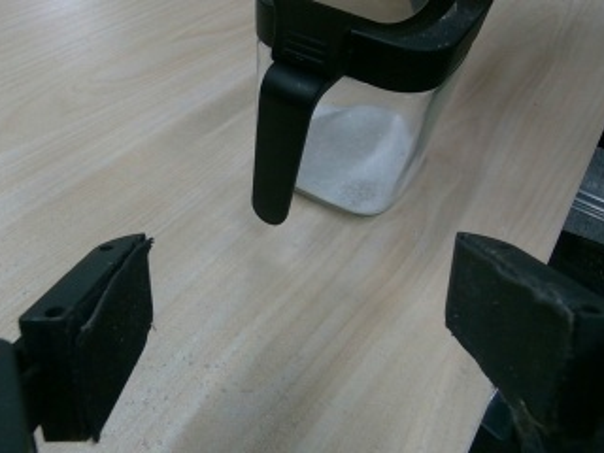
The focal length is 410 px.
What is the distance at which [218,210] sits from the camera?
7.36 inches

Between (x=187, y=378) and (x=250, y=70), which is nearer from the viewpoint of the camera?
(x=187, y=378)

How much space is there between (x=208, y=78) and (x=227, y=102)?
29 millimetres

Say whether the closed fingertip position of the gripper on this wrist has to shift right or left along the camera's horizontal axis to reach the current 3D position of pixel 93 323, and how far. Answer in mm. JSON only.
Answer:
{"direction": "left", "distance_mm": 35}

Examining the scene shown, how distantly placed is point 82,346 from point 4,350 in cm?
1.1

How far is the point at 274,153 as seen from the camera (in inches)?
5.46

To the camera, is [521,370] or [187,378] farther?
[187,378]

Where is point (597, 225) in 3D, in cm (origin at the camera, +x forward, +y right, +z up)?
(109.7, 74.5, 0.2)

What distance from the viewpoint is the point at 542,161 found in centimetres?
23.5

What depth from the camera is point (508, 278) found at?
0.081m

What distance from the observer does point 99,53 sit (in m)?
0.262

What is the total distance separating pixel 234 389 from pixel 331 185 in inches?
3.68

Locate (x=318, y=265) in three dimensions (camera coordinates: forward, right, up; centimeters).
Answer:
(17.4, 0.6, -1.6)

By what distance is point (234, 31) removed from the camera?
0.977 ft

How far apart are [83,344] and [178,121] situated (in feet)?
0.599

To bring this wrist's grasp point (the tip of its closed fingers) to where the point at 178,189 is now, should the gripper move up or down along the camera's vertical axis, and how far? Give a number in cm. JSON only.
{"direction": "up", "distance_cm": 2.5}

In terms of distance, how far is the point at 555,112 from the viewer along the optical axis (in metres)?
0.269

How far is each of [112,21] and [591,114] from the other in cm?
33.2

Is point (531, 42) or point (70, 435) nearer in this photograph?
point (70, 435)

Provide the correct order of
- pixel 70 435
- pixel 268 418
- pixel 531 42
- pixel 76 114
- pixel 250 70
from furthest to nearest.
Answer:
pixel 531 42 → pixel 250 70 → pixel 76 114 → pixel 268 418 → pixel 70 435

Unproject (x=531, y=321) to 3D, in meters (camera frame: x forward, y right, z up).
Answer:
(0.075, 0.040, -0.017)

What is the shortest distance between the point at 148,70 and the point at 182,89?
0.105 feet

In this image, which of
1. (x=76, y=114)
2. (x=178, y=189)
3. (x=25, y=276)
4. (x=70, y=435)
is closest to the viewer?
(x=70, y=435)

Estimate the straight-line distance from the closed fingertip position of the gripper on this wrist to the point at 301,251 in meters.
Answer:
0.064

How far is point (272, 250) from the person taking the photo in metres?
0.176

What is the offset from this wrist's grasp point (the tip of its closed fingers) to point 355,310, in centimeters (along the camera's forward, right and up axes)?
(4.9, 2.1, -2.5)

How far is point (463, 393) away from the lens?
147mm
